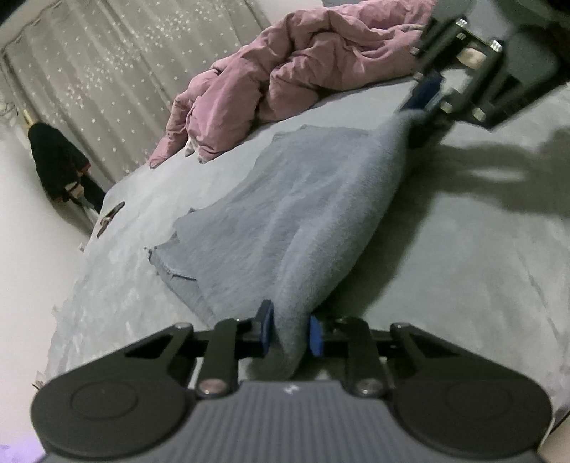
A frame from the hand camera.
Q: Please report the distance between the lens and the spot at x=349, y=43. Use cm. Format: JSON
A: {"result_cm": 43.1}
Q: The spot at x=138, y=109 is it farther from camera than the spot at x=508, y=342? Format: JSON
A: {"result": true}
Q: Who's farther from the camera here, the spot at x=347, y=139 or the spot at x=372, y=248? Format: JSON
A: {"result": "spot at x=347, y=139"}
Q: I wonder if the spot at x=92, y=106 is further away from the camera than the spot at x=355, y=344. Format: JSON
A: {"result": true}
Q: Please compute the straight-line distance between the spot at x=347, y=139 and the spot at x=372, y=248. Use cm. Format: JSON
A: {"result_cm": 15.9}
